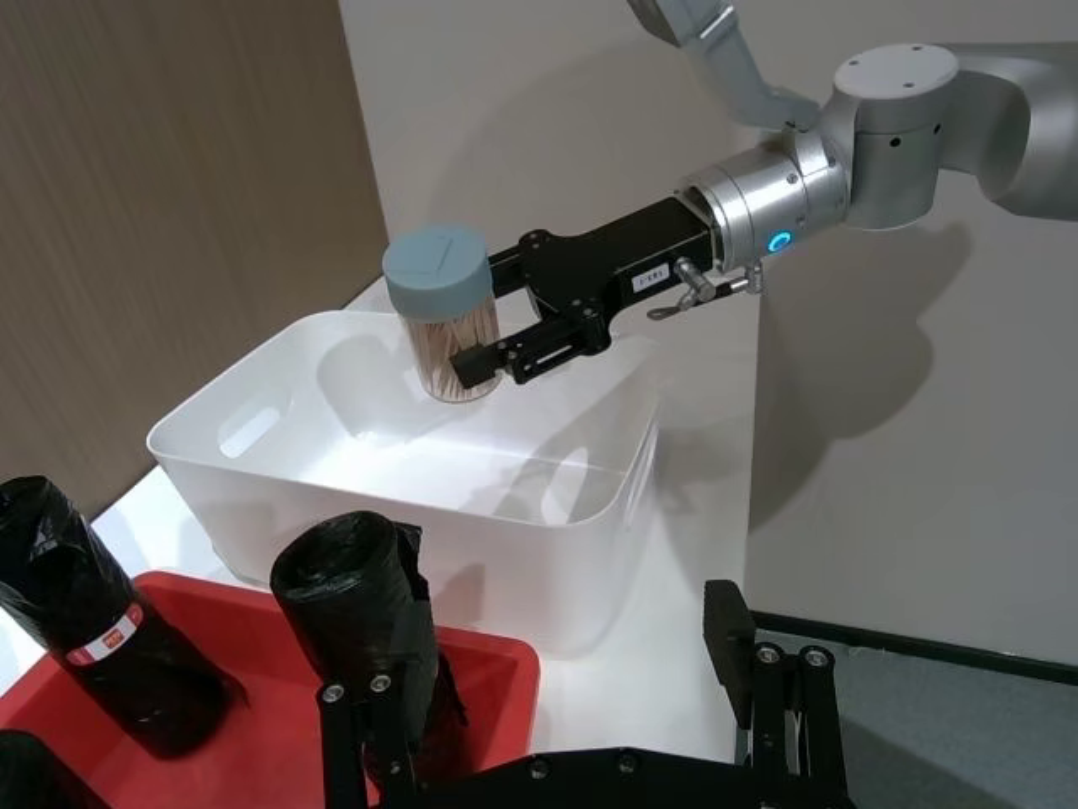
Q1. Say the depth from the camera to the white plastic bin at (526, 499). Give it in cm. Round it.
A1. 50 centimetres

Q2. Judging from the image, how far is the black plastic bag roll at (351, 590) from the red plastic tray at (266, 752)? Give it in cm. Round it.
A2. 18 centimetres

